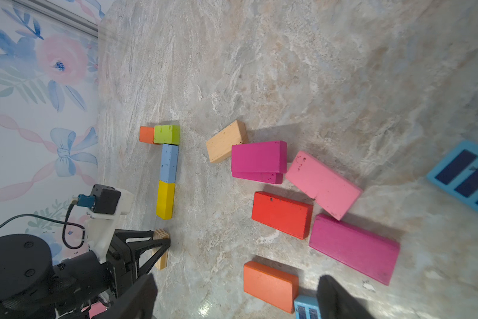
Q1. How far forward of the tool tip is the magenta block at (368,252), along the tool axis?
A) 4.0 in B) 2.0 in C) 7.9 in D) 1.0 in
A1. B

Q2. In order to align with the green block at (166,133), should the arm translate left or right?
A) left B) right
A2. A

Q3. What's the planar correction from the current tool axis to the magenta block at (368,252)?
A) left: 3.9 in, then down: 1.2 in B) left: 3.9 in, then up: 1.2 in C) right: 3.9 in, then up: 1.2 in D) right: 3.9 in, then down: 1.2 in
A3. D

